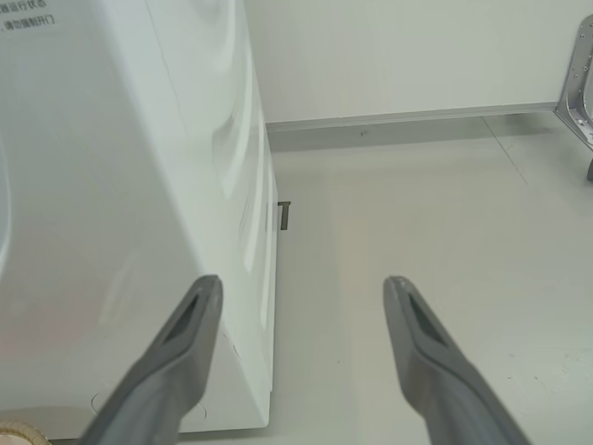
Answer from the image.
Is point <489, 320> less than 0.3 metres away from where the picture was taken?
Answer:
No.
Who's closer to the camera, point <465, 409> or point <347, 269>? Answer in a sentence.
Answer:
It looks like point <465, 409> is nearer.
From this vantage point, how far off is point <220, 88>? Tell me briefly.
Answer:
Maybe 0.350 metres.
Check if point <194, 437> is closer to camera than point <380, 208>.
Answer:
Yes.
